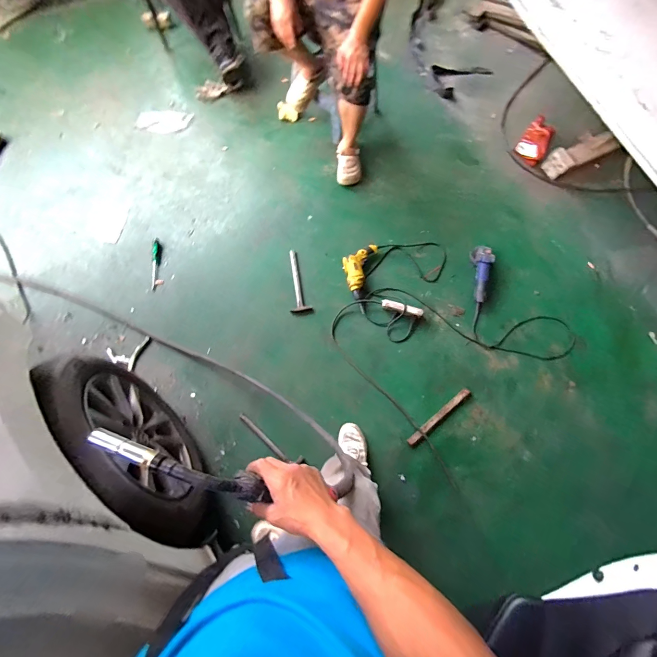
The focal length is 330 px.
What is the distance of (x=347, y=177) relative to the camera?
1658mm

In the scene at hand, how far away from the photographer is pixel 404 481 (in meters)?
1.239

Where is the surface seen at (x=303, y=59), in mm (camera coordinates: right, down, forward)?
(-123, -1323, 1608)

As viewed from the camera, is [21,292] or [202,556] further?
[21,292]

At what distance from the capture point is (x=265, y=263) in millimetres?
1557

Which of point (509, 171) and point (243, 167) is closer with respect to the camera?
point (243, 167)

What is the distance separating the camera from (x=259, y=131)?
1798mm

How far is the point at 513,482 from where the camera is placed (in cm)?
121.6

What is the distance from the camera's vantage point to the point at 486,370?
1.369 m

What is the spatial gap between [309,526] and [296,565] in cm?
6.9

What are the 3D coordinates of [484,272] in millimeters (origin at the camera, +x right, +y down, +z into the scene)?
(696, -247, 1433)

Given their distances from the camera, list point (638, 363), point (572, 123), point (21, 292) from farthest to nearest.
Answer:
1. point (572, 123)
2. point (21, 292)
3. point (638, 363)

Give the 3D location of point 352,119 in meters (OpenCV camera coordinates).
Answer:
(0.110, -0.957, 1.490)

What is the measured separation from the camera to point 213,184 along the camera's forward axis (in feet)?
5.618

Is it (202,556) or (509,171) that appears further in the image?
(509,171)

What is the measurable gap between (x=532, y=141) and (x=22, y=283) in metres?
2.655

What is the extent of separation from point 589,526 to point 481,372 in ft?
2.182

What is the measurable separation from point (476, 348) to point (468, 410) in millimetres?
273

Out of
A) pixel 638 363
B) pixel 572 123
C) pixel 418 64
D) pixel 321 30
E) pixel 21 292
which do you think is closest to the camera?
pixel 321 30

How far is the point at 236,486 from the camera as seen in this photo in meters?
0.446

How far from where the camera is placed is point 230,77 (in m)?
1.783

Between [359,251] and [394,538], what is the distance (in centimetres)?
117.7

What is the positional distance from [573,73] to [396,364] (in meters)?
1.492
